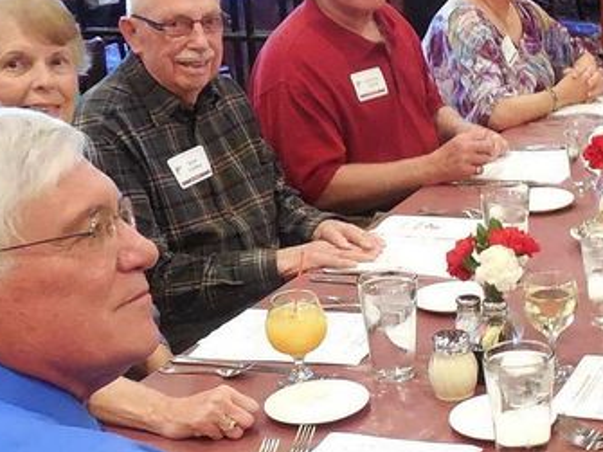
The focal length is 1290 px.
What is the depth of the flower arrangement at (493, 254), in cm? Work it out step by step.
Edge pixels: (526, 230), (485, 297)
Actual size ~ 11.5 cm
Apparent size = sqrt((526 - 485)**2 + (297 - 230)**2) = 79 px
Depth = focal length * actual size / apparent size = 1290 * 11.5 / 79 = 187.8 cm
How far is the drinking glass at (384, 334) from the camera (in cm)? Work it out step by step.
Edge pixels: (387, 273), (387, 381)
Actual size ~ 16.1 cm
Apparent size = 381 - 273 = 108 px
Depth = focal length * actual size / apparent size = 1290 * 16.1 / 108 = 192.3 cm
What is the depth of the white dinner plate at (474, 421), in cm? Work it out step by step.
Edge pixels: (482, 394), (482, 442)
Actual size ~ 6.8 cm
Apparent size = 442 - 394 = 48 px
Depth = focal length * actual size / apparent size = 1290 * 6.8 / 48 = 182.8 cm
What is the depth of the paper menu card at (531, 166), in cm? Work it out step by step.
Edge pixels: (483, 169), (570, 169)
Actual size ~ 21.7 cm
Apparent size = 570 - 483 = 87 px
Depth = focal length * actual size / apparent size = 1290 * 21.7 / 87 = 321.8 cm
